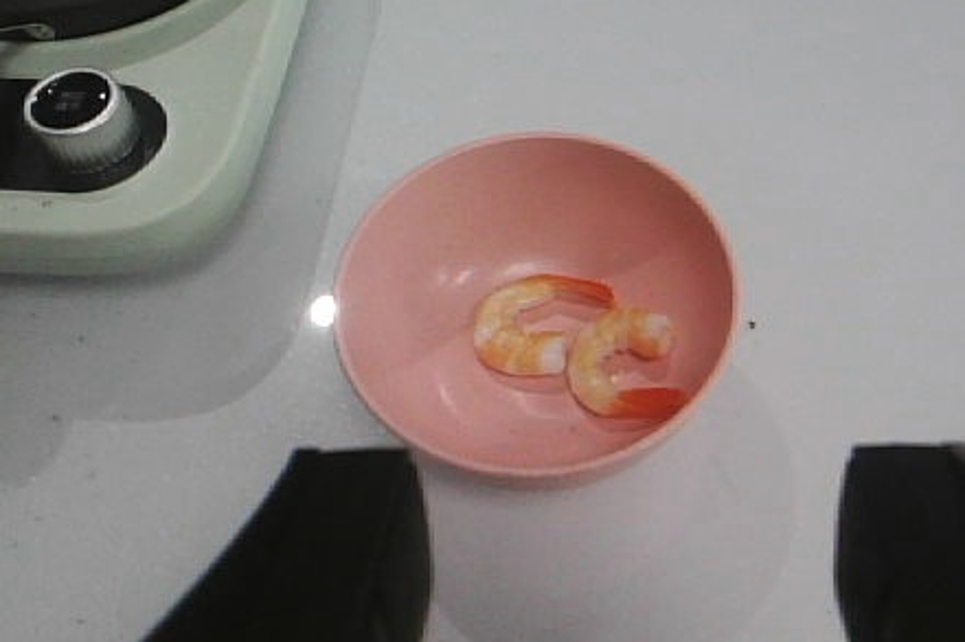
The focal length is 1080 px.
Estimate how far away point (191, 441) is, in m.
0.389
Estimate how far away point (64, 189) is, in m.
0.376
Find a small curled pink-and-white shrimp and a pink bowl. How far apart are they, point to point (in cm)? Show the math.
Small curled pink-and-white shrimp: at (514, 349), depth ≈ 39.7 cm
Pink bowl: at (498, 211), depth ≈ 40.4 cm
Gap across the image ≈ 5.1 cm
Depth gap = 40.4 - 39.7 = 0.7 cm
Total distance = √(gap across the image² + depth gap²) = √(5.1² + 0.7²) = 5.1 cm
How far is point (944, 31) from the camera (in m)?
0.517
